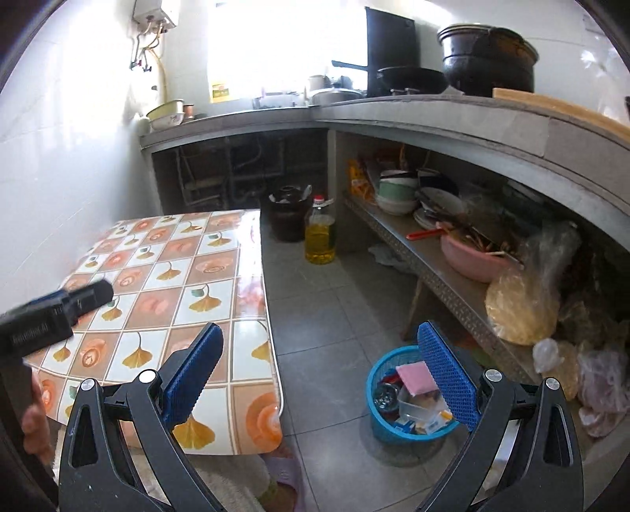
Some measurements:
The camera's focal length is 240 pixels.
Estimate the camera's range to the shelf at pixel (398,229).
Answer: approximately 0.790 meters
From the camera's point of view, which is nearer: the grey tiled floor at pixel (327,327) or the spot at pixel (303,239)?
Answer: the grey tiled floor at pixel (327,327)
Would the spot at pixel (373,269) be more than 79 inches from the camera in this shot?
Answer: no
